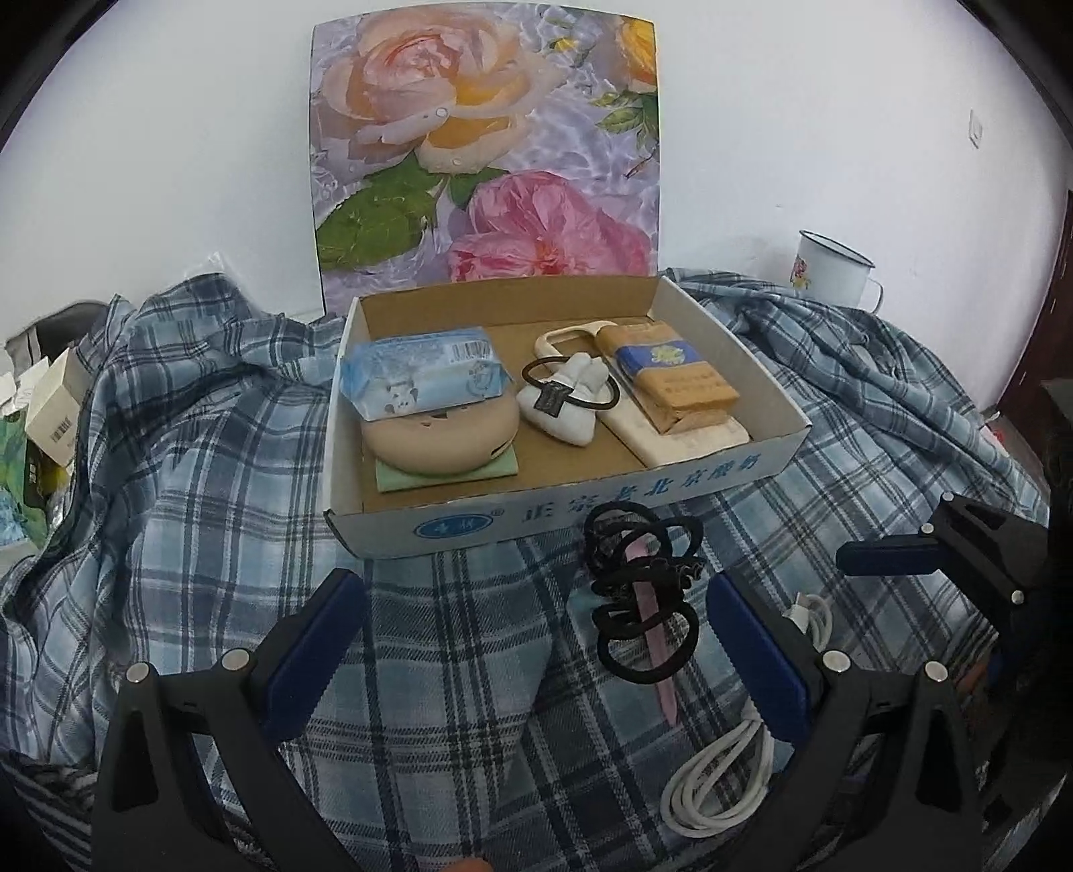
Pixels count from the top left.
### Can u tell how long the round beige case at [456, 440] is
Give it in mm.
71 mm

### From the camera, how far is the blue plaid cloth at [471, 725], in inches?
4.9 in

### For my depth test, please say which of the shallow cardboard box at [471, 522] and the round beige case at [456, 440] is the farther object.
the round beige case

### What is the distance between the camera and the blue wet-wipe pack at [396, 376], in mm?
181 mm

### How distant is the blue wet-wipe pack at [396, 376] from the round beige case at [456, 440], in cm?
4.1 cm

